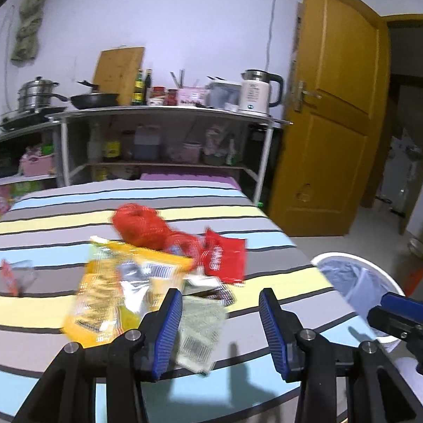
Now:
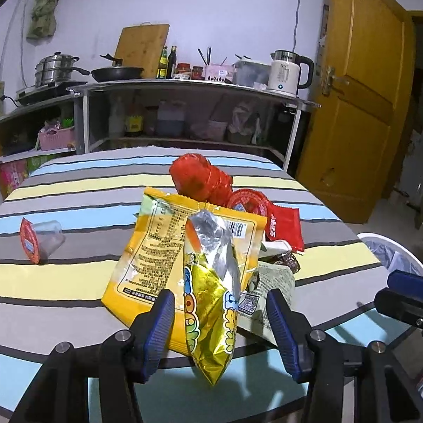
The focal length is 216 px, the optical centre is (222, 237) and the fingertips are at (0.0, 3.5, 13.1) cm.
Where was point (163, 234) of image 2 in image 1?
[108, 276]
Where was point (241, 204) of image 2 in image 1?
[175, 246]
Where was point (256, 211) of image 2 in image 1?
[188, 252]
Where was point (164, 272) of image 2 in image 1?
[108, 308]
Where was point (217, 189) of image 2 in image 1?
[151, 236]
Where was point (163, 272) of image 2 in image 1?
[107, 308]
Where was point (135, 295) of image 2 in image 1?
[86, 326]
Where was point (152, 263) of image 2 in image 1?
[99, 300]
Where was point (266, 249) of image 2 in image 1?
[195, 286]
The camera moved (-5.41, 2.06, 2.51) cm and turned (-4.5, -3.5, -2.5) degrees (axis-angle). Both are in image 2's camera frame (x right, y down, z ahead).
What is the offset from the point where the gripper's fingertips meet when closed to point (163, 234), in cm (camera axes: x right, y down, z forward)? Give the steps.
In image 1: (108, 276)
Lens distortion: too large to triangulate
Estimated depth ≈ 17.0 cm
Right of the camera ≈ -4.8 cm
Down from the camera ≈ -0.2 cm
Offset = (right, down, depth) - fingertips = (-4.8, -0.2, 17.0) - (0.0, 3.5, 13.1) = (-4.8, -3.7, 3.9) cm
Would the fingertips close on that exact spot? no
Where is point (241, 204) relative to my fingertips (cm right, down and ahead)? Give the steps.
In image 1: (175, 246)
Lens distortion: small
With the camera's turn undone = (175, 246) rotated by (4.5, 3.5, 2.5) degrees = (189, 227)
Disparity in x = 189 - 241 = -52 px
Pixels from centre = 189 - 222 = -33 px
Depth = (focal length × move right - pixels from centre × move ahead) / disparity = (216 × (-5.41) - (-33) × 2.51) / (-52) = (-1168.56 - (-82.83)) / (-52) = -1085.73 / (-52) = 20.9 cm
Right of the camera = (x - centre x) × depth / focal length = (241 - 222) × 20.9 / 216 = 1.8 cm
Down from the camera = (y - centre y) × depth / focal length = (204 - 237) × 20.9 / 216 = -3.2 cm
Offset = (right, down, depth) - fingertips = (1.8, -3.2, 20.9) - (0.0, 3.5, 13.1) = (1.8, -6.7, 7.8) cm
Would the fingertips close on that exact spot? no
